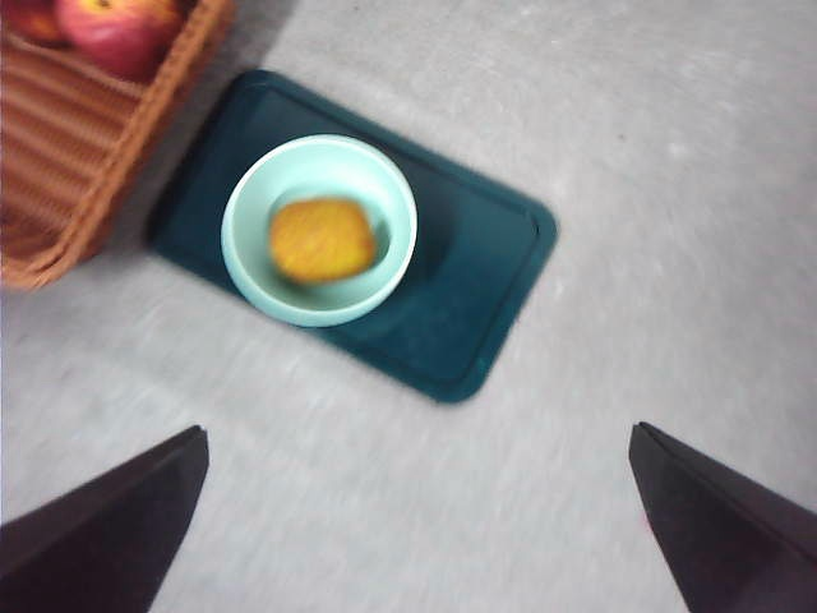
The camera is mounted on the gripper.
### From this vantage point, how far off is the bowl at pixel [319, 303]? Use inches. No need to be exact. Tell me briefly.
The depth of the bowl at pixel [319, 303] is 15 inches.

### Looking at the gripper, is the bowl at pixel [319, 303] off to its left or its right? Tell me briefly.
The lateral correction needed for the bowl at pixel [319, 303] is to the left.

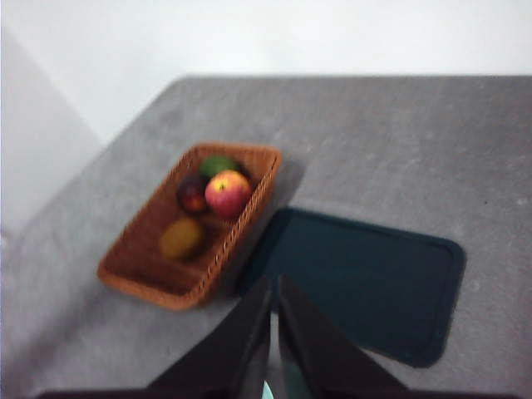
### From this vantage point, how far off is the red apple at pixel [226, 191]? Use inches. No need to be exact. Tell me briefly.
The depth of the red apple at pixel [226, 191] is 22 inches.

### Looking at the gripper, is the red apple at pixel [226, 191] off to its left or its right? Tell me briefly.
The lateral correction needed for the red apple at pixel [226, 191] is to the left.

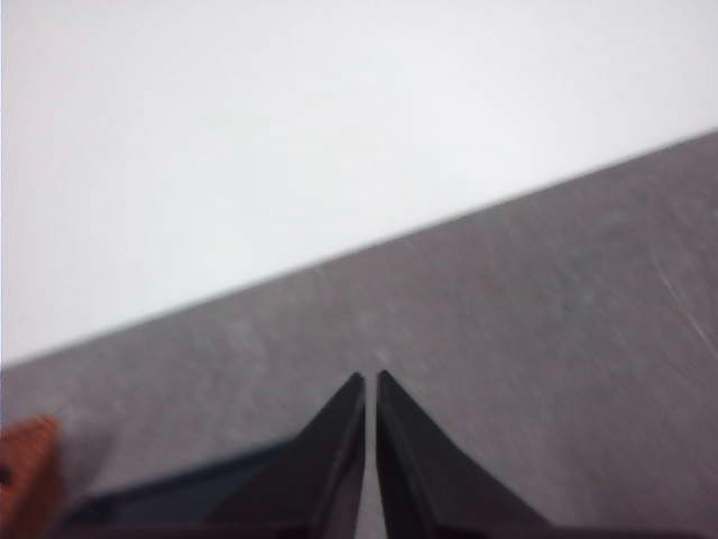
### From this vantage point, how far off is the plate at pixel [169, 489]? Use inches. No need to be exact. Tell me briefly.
The depth of the plate at pixel [169, 489] is 18 inches.

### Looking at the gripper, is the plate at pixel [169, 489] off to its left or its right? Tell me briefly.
The lateral correction needed for the plate at pixel [169, 489] is to the left.

